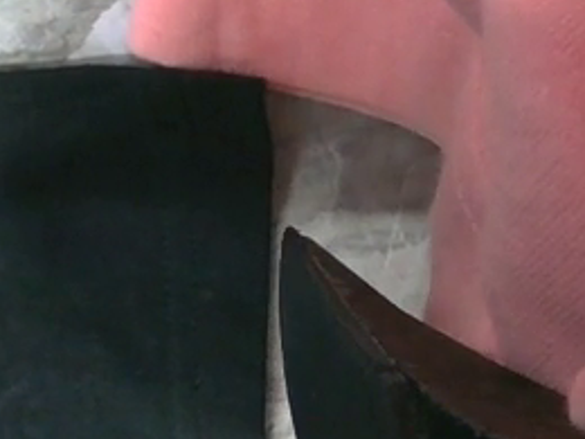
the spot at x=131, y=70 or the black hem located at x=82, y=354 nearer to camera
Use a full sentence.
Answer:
Comparing how far the spot at x=131, y=70 and the black hem located at x=82, y=354 are from the camera, the nearer is the spot at x=131, y=70.
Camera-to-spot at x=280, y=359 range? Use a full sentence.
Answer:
The range from the camera to the spot at x=280, y=359 is 18.1 cm.
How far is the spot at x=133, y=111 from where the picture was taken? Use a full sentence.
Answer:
The depth of the spot at x=133, y=111 is 15.3 cm.
